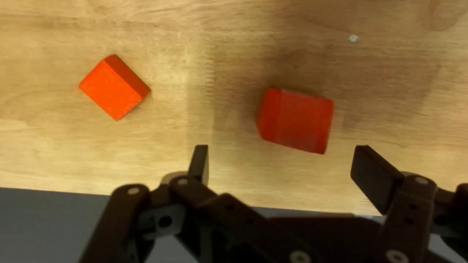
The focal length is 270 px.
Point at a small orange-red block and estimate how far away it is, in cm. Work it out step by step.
Pixel: (114, 87)
Edges: (97, 105), (131, 71)
Apparent size = √((131 − 97)² + (105 − 71)²) = 48 px
Actual size ≈ 3.1 cm
Distance from the camera = focal length × actual size / apparent size = 270 × 3.1 / 48 = 17.4 cm
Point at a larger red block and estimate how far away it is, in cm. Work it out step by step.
Pixel: (295, 120)
Edges: (288, 146), (300, 93)
Apparent size = √((300 − 288)² + (146 − 93)²) = 54 px
Actual size ≈ 3.2 cm
Distance from the camera = focal length × actual size / apparent size = 270 × 3.2 / 54 = 16.0 cm
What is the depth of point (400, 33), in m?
0.161
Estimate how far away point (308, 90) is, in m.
0.181
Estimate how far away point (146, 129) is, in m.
0.203
